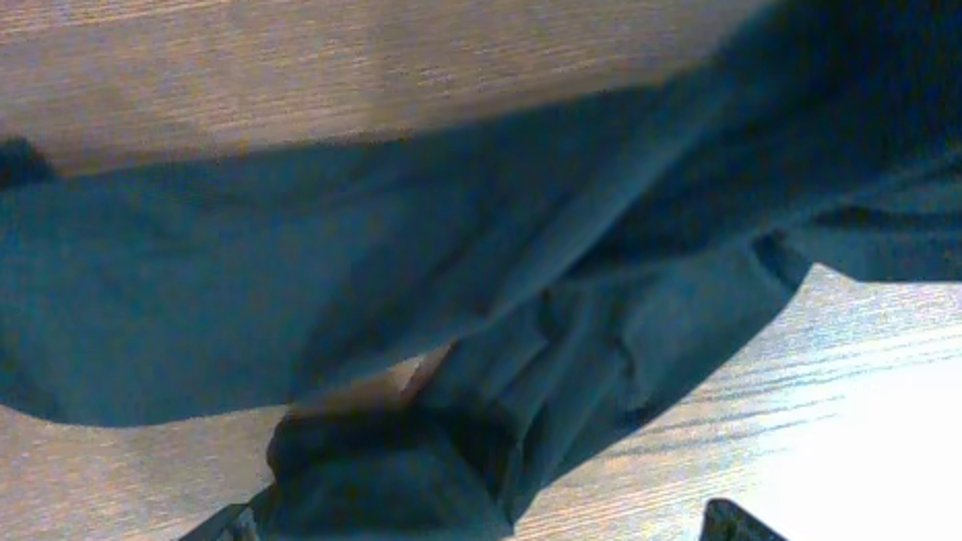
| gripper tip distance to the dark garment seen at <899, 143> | 9.2 inches |
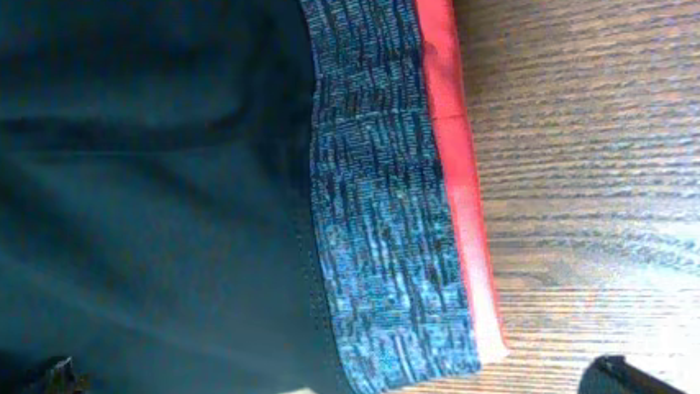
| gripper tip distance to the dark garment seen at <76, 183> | 5.5 inches |
